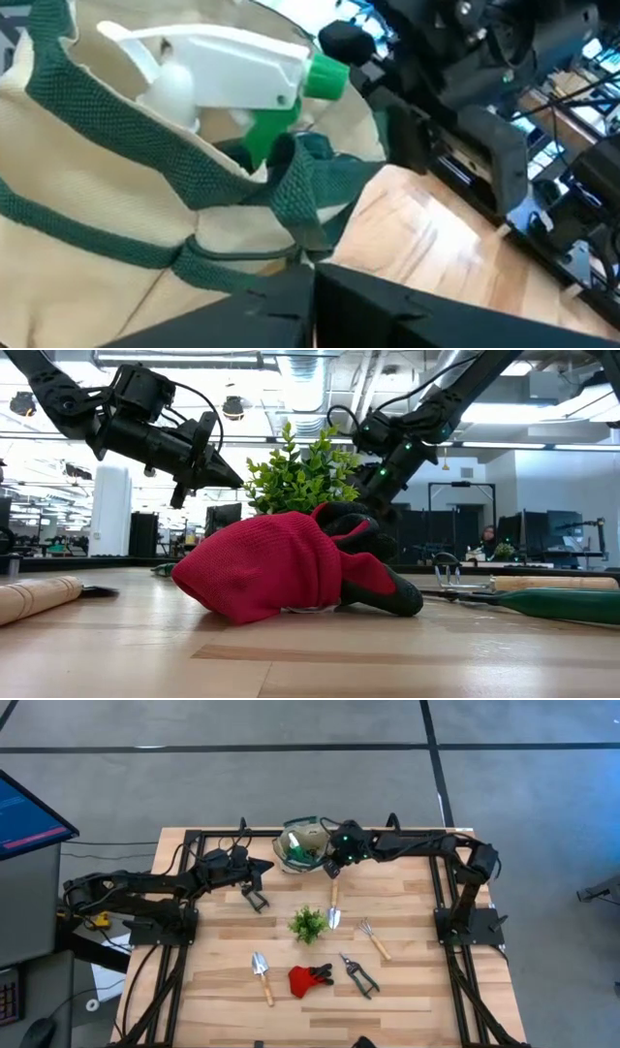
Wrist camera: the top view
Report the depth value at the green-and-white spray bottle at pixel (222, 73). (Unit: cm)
I'd say 17.8cm.
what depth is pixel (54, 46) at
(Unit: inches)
Its depth is about 5.3in.
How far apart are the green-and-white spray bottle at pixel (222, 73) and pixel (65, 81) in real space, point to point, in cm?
Approximately 5.9cm.
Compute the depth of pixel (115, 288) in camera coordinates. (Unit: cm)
Depth: 16.8cm.
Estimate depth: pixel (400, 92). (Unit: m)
I'd estimate 0.296m.
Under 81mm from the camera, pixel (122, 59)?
No
